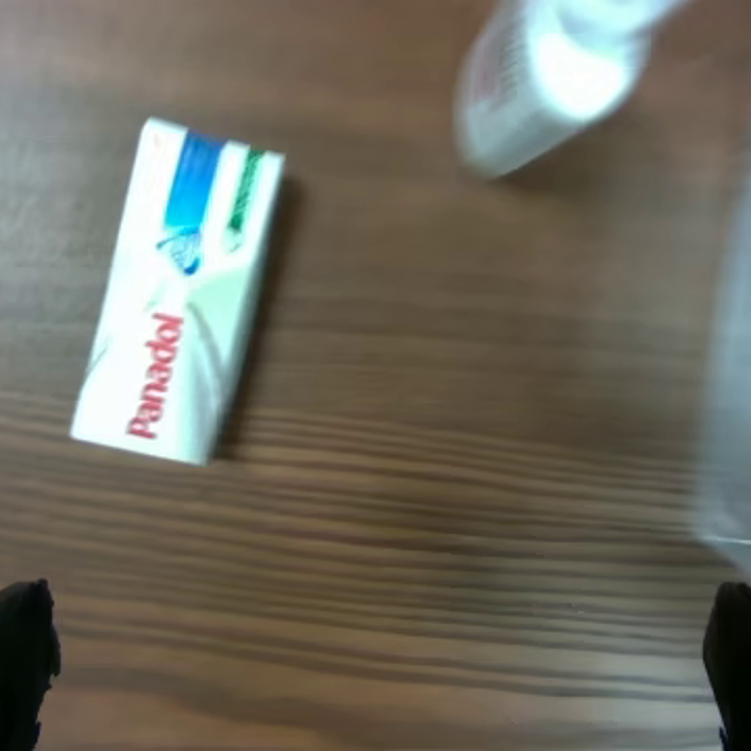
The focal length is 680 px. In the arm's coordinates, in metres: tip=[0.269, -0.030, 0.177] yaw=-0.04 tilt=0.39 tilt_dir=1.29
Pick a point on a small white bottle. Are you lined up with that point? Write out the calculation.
Small white bottle: at (558, 55)
Where the gripper would land: (340, 418)
Gap right in the image ≈ 0.058 m
Gap up in the image ≈ 0.116 m
Image right, in the arm's axes = (cos(yaw), sin(yaw)) = (cos(-0.04), sin(-0.04)) = (0.999, -0.040)
Image up, in the arm's axes = (-sin(yaw), cos(yaw)) = (0.040, 0.999)
Move = gap right × image right + gap up × image up = 0.058 × (0.999, -0.040) + 0.116 × (0.040, 0.999) = (0.063, 0.114) m
Target = tip + move = (0.269, -0.030) + (0.063, 0.114) = (0.332, 0.084) m
Length of the move = √(0.063² + 0.114²) = 0.130 m
Lined up (within 0.02 m)? 0.130 ≥ 0.02, so no
